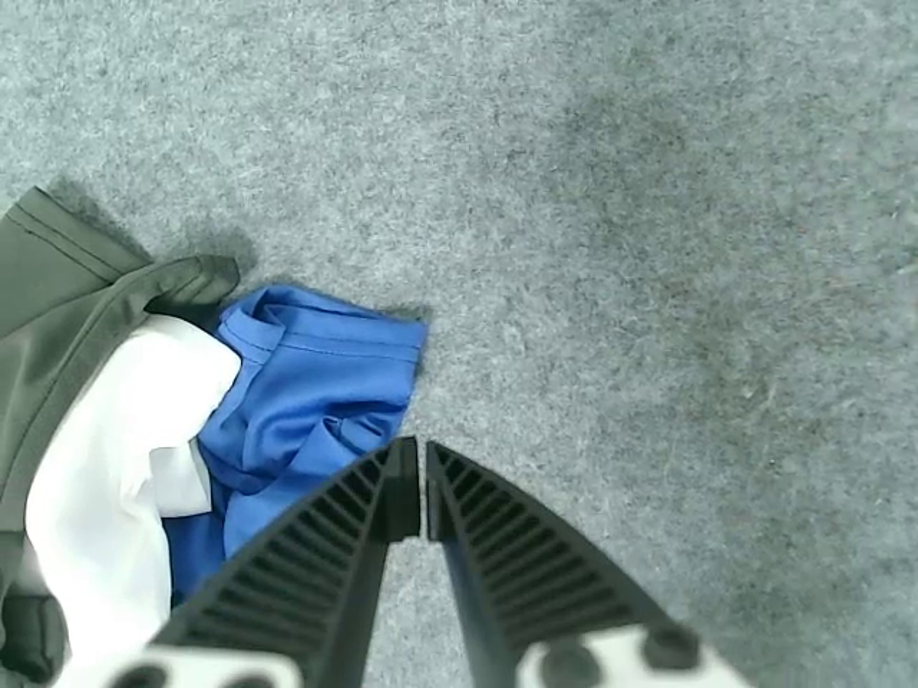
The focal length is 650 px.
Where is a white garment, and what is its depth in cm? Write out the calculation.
Location: (122, 466)
Opposite edges: (68, 629), (188, 324)
Size in the image = √((188 − 68)² + (629 − 324)²) = 328 px
True size ≈ 11.8 cm
Distance = focal length × true size ÷ size in the image = 650 × 11.8 ÷ 328 = 23.4 cm
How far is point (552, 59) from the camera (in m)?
0.277
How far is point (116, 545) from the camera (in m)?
0.232
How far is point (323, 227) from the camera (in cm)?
28.9
